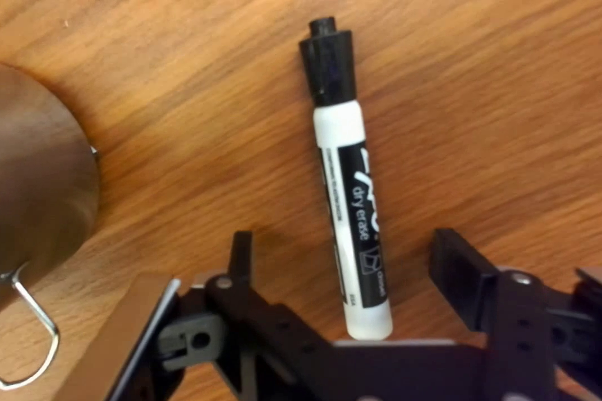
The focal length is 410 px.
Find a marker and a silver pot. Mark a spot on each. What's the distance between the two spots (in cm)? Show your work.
Marker: pixel (350, 207), depth ≈ 15.1 cm
Silver pot: pixel (45, 169), depth ≈ 13.7 cm
Difference in the image plane ≈ 10.5 cm
Depth difference = 15.1 − 13.7 = 1.4 cm
Straight-line distance = √(difference in the image plane² + depth difference²) = √(10.5² + 1.4²) = 10.6 cm
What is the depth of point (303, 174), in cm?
16.3
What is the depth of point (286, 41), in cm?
15.0
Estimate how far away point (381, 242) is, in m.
0.168
